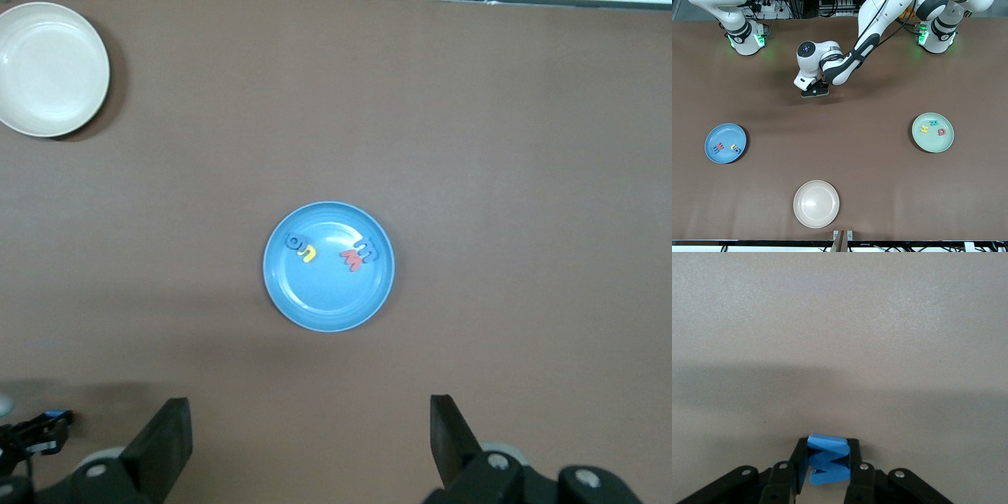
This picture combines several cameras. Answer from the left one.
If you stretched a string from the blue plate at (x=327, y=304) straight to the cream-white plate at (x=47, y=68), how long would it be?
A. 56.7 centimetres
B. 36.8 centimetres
A.
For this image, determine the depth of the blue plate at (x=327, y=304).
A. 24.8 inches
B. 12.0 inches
A.
